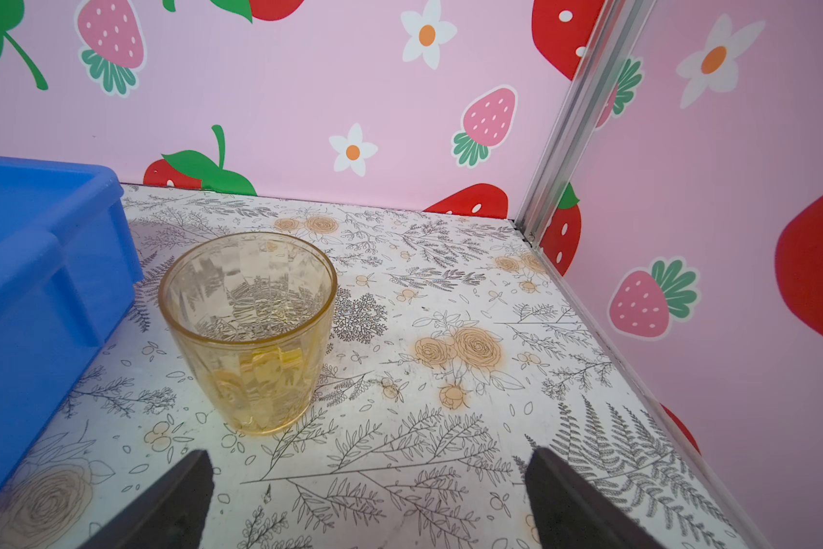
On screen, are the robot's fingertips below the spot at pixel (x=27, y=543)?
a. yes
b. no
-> b
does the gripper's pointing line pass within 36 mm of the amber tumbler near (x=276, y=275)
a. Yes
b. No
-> b
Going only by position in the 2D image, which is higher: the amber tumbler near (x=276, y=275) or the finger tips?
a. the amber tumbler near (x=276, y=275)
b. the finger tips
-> a
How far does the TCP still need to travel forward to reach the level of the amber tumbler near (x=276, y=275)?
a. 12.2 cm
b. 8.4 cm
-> a
